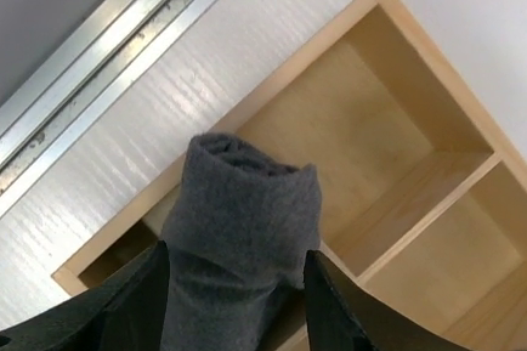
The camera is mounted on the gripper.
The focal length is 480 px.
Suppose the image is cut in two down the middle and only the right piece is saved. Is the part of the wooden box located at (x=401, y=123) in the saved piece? yes
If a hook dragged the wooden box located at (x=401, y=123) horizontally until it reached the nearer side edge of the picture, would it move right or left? right
